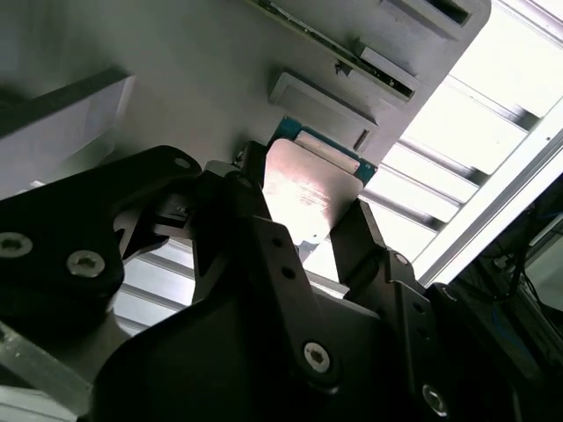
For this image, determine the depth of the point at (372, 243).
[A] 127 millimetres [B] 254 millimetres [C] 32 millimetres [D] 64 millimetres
A
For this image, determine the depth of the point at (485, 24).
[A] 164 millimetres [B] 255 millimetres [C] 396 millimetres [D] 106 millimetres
A
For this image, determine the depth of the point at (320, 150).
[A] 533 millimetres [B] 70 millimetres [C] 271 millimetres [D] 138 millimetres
D
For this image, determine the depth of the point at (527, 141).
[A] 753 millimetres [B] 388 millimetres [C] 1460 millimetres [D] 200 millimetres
D
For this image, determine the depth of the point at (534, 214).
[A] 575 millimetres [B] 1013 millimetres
B
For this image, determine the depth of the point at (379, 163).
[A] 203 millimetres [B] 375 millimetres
A
